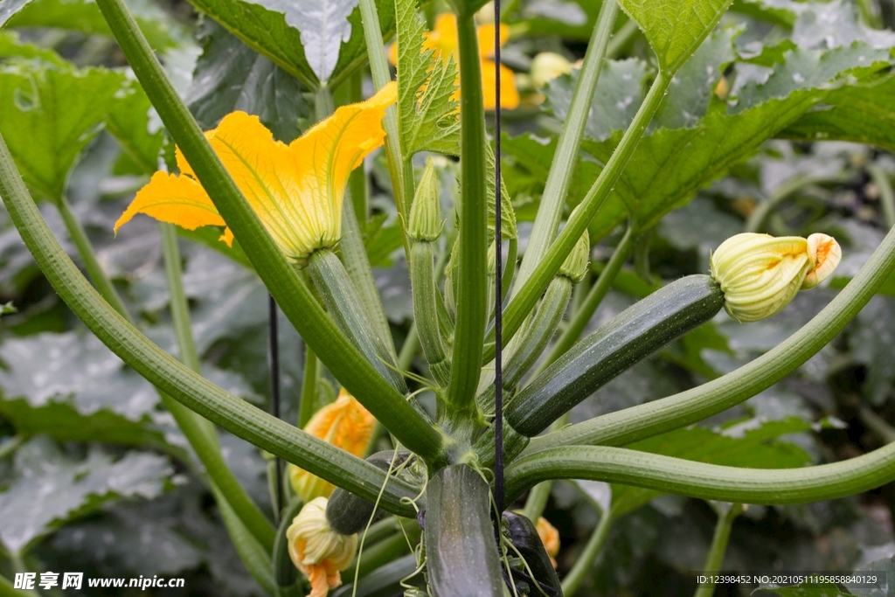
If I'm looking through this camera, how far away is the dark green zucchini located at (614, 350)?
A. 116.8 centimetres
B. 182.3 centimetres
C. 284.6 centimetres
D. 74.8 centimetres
D.
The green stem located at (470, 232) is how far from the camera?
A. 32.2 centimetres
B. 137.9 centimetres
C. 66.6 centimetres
C.
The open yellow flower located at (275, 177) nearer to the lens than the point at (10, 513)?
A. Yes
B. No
A.
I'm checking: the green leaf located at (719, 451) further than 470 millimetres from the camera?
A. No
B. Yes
B.
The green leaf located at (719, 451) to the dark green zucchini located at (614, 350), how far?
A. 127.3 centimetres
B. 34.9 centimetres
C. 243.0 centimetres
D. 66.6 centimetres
B.
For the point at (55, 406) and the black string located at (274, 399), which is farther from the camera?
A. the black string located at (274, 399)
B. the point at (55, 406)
B.
